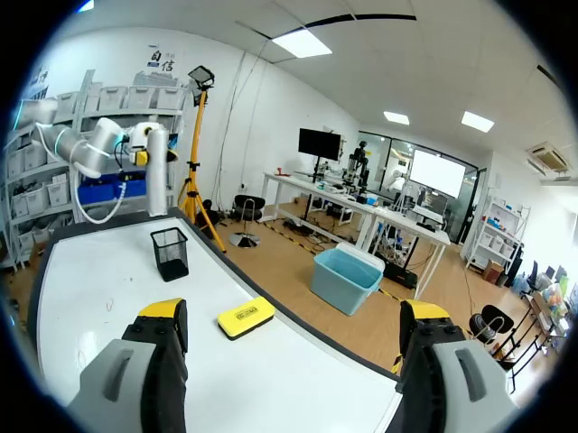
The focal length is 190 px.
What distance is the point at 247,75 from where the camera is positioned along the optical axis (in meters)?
2.243

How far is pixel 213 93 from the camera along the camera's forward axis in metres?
2.015

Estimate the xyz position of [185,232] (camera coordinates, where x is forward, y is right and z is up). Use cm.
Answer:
(58.6, -37.5, -4.0)

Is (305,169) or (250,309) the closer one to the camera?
(250,309)

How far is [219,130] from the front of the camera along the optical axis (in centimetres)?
235.1

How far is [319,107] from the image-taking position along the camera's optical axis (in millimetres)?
3720

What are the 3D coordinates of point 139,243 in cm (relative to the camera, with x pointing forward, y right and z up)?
(45.0, -48.3, -7.0)

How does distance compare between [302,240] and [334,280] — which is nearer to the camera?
[334,280]

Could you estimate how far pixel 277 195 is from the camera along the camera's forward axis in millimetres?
3023

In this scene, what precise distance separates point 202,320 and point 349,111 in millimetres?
5476

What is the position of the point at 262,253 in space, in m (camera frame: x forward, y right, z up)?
(2.047, -0.343, -0.354)

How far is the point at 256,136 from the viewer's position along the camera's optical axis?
9.448 feet

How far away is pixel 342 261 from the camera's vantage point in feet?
5.505

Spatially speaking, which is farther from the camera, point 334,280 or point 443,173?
point 443,173

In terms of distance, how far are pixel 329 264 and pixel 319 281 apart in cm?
25.1

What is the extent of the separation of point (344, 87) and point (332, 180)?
6.438 feet

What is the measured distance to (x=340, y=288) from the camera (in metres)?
1.357

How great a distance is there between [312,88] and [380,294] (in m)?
3.935

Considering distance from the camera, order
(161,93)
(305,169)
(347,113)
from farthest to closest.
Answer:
(347,113) > (305,169) > (161,93)

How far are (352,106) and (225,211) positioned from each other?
3904 millimetres

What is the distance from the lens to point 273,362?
0.251 meters

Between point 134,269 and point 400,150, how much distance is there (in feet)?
20.079

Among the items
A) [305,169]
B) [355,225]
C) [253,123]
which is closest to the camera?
[253,123]
